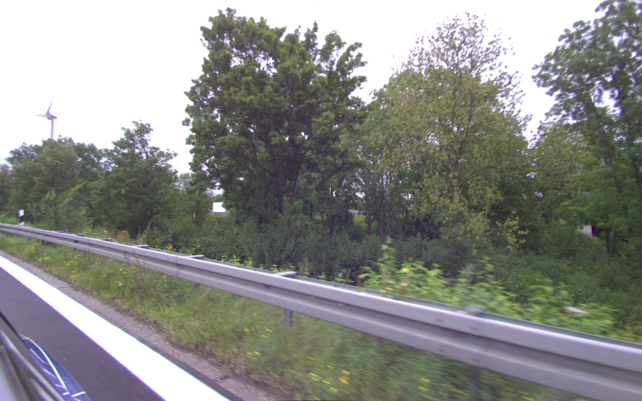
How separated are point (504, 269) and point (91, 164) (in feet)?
174

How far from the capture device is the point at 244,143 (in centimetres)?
997

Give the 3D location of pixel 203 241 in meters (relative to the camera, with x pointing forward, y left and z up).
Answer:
(43.03, 14.46, -5.33)

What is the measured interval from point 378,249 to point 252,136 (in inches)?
657

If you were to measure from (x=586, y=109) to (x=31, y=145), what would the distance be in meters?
58.8

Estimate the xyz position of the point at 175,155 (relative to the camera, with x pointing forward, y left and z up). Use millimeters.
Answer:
(31927, 13467, 4099)

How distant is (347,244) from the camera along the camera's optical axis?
30.1m

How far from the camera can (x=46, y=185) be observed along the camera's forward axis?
29839 mm

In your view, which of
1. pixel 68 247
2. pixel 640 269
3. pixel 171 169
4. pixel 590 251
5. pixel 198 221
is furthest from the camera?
pixel 198 221

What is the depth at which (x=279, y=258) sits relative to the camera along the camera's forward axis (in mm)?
33235

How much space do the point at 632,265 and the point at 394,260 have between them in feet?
55.6

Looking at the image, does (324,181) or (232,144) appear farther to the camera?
(324,181)

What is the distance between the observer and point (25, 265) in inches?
331

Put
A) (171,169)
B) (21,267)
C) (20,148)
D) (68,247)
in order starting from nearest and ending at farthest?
(21,267), (68,247), (171,169), (20,148)

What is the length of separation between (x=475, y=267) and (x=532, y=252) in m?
17.8

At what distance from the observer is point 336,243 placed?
3385 cm

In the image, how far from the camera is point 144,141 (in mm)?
30396

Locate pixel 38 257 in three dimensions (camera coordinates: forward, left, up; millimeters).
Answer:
(9029, 7499, -1522)

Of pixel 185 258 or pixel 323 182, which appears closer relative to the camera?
pixel 323 182

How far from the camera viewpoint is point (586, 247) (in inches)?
1087

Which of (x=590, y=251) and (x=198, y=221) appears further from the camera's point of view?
(x=198, y=221)

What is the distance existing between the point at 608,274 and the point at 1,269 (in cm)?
2897

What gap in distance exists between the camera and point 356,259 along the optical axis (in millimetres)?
26741
